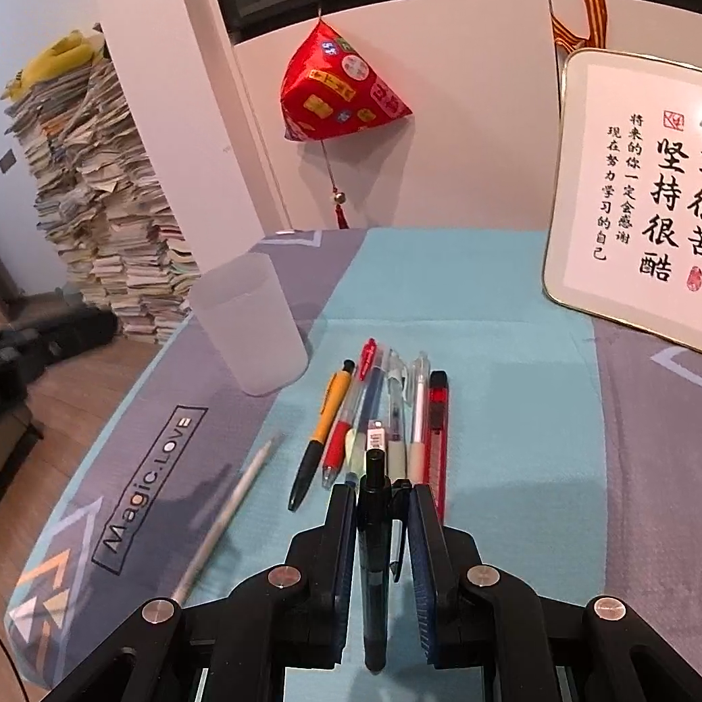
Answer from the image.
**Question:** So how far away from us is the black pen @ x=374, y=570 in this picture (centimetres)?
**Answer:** Roughly 12.4cm from the viewpoint.

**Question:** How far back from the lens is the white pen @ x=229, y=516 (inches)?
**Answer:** That's 10.5in.

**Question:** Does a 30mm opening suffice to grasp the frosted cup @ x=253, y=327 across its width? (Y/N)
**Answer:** N

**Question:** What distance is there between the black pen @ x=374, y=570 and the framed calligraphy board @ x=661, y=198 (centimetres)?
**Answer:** It comes to 34.0cm.

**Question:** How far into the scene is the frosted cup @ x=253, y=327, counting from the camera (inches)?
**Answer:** Looks like 11.6in.

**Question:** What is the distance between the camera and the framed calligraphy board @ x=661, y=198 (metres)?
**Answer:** The depth is 0.256m.

